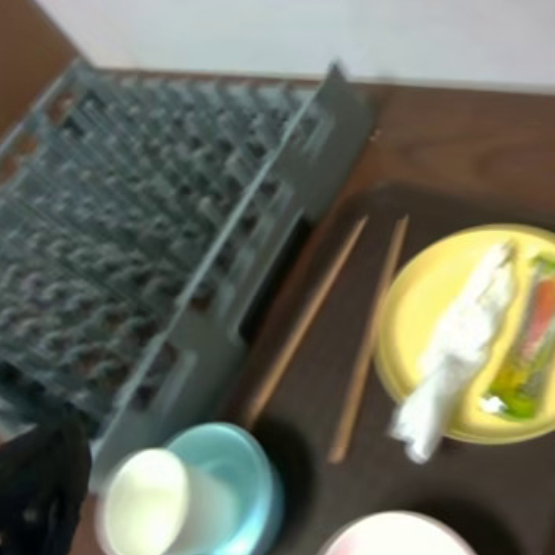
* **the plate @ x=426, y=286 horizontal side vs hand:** Right.
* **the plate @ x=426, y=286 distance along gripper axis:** 13.5 inches.
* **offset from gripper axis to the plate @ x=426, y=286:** Right: 3.1 inches, then down: 5.1 inches.
